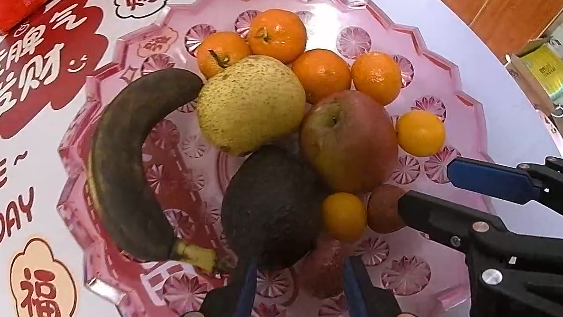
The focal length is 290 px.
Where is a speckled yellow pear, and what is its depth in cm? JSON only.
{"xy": [250, 105], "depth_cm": 16.0}
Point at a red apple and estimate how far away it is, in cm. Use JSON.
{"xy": [348, 140], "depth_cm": 16.5}
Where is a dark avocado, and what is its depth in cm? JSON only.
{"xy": [271, 202], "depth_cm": 15.1}
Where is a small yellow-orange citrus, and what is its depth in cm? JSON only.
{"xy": [344, 216], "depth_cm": 16.6}
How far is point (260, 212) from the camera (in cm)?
14.9
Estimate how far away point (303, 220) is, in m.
0.152
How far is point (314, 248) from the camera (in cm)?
15.4
